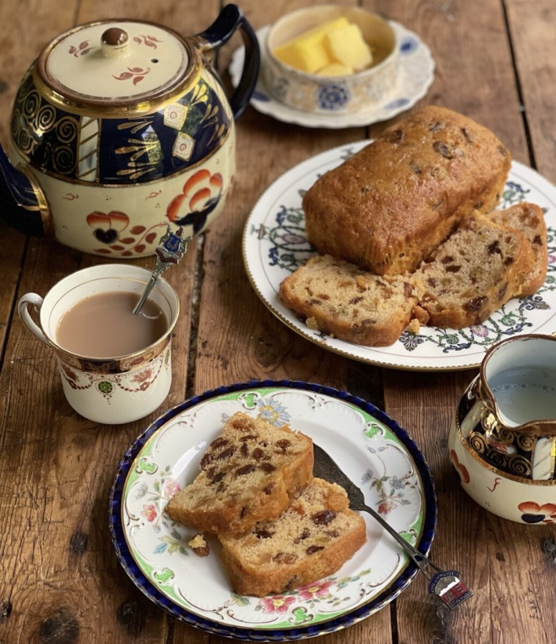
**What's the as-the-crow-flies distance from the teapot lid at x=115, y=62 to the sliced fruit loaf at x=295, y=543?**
32.6 centimetres

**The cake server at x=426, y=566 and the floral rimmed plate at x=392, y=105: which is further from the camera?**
The floral rimmed plate

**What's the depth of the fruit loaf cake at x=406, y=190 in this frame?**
82.3 centimetres

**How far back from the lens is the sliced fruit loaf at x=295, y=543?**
67.6 centimetres

